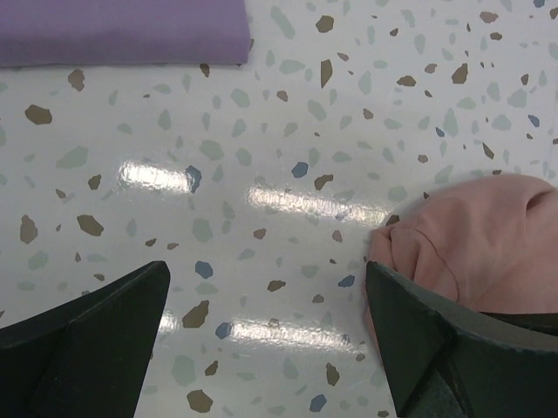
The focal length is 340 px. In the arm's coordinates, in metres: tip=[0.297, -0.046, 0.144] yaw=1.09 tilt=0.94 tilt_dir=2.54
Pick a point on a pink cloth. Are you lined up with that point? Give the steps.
Pink cloth: at (479, 246)
Where the gripper would land if lowered vertically: (246, 255)
Offset right in the image ≈ 0.175 m
Offset up in the image ≈ 0.008 m
Image right, in the arm's axes = (cos(yaw), sin(yaw)) = (cos(1.09), sin(1.09)) = (0.462, 0.887)
Image up, in the arm's axes = (-sin(yaw), cos(yaw)) = (-0.887, 0.462)
Move = offset right × image right + offset up × image up = 0.175 × (0.462, 0.887) + 0.008 × (-0.887, 0.462) = (0.074, 0.159) m
Goal = tip + move = (0.297, -0.046) + (0.074, 0.159) = (0.371, 0.113) m
Distance to move = √(0.074² + 0.159²) = 0.175 m
Lined up (within 0.02 m)? 0.175 ≥ 0.02, so no
